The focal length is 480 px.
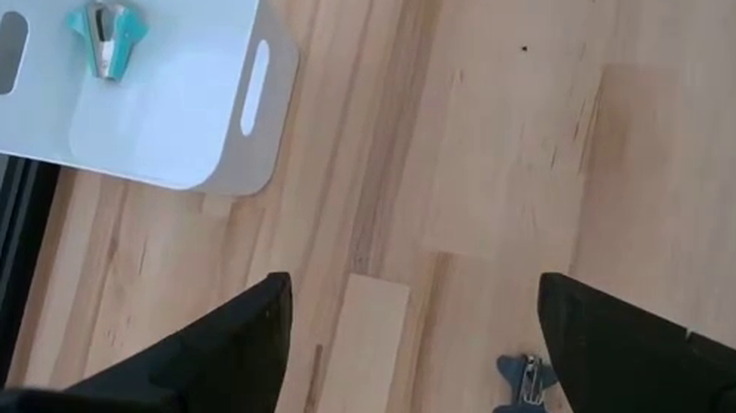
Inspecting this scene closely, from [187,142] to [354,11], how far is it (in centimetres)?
15.6

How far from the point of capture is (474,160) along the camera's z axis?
311mm

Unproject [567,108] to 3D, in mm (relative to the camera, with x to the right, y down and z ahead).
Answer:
(127, -62, 302)

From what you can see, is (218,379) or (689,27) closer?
(218,379)

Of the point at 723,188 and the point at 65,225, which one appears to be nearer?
the point at 723,188

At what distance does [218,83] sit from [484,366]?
273mm

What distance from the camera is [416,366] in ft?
0.993

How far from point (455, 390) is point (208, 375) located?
26.1 cm

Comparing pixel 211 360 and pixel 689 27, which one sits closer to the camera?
pixel 211 360

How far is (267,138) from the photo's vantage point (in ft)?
1.051

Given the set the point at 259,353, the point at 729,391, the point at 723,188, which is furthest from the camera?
the point at 723,188

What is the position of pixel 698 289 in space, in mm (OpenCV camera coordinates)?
(192, 48, 272)

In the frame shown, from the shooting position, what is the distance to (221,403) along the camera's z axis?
0.224ft

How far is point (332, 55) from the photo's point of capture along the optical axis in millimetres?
344

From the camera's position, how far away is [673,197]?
28.1 cm

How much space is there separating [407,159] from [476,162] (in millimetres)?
45

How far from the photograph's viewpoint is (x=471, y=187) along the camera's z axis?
0.309 metres

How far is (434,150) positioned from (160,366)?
0.888ft

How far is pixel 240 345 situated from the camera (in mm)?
74

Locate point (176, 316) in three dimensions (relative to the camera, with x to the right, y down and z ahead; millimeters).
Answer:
(-138, 79, 346)

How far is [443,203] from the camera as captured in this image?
1.024ft

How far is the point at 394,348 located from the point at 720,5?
0.293m

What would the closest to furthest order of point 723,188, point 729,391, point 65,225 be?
point 729,391 → point 723,188 → point 65,225
